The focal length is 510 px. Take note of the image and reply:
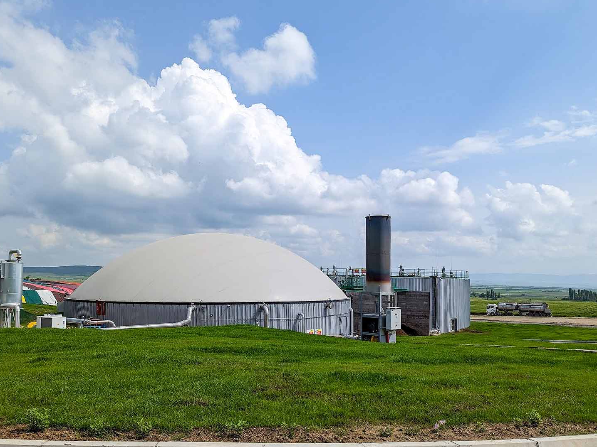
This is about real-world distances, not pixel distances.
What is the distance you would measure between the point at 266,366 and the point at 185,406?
13.1 feet

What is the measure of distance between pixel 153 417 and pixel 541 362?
1305 cm

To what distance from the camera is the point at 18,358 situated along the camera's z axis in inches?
583

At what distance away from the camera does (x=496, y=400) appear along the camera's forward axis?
34.9 ft

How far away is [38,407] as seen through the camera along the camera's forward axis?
9.49 m

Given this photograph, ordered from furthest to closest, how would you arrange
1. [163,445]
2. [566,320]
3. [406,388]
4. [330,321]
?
[566,320] → [330,321] → [406,388] → [163,445]

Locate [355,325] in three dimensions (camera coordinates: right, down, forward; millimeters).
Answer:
(4988, 8869, 44247)

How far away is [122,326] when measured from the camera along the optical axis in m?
32.2

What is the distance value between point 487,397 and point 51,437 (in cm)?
844

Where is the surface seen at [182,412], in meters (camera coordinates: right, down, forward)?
(-2.11, 3.45, 9.28)

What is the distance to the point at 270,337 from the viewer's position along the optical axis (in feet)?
76.4

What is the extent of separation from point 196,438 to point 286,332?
17713 mm

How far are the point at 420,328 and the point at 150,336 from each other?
34358mm

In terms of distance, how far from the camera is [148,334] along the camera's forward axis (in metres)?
22.1

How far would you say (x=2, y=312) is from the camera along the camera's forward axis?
32409 mm

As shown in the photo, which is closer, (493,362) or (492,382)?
(492,382)

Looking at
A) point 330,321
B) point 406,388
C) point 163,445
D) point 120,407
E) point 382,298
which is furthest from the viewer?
point 382,298

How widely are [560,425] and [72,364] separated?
11.5 metres

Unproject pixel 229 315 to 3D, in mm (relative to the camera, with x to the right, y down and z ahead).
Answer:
(-4248, 5706, 31608)

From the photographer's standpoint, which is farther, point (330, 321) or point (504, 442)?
point (330, 321)

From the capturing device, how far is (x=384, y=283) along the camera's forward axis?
152 feet

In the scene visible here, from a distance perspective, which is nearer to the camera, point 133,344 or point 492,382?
point 492,382

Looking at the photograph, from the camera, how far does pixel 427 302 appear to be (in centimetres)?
4959
